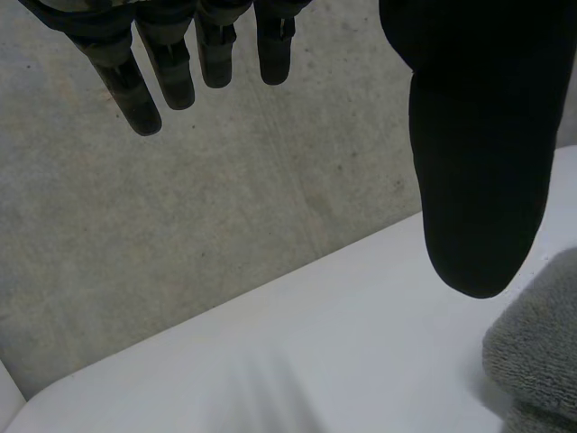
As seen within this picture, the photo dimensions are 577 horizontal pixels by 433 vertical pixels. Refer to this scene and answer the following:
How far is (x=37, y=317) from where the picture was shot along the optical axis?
0.586 metres

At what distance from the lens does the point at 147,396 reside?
49.0 centimetres

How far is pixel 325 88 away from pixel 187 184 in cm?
31.6

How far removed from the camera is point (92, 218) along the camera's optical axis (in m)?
0.592

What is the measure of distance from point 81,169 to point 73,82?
13.8 cm

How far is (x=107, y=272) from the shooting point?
608 millimetres

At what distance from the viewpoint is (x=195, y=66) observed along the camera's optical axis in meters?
0.607

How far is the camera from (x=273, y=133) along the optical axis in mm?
660

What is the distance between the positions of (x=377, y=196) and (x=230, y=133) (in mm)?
322

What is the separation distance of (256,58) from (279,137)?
14.6 centimetres

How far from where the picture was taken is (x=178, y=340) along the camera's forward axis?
60.0 cm

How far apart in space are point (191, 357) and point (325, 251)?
1.044 feet

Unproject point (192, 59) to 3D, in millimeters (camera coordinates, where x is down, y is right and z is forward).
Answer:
(-274, -166, 604)

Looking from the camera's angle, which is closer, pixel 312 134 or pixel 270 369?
pixel 270 369

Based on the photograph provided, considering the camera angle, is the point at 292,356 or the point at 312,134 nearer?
the point at 292,356

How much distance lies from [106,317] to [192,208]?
240mm

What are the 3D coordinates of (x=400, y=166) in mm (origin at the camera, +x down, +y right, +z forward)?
(-111, 233, 739)

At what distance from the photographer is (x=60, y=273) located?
588mm

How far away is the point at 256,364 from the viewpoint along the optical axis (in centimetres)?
48.3

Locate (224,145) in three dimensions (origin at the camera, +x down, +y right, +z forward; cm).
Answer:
(-13.3, -11.8, 63.8)
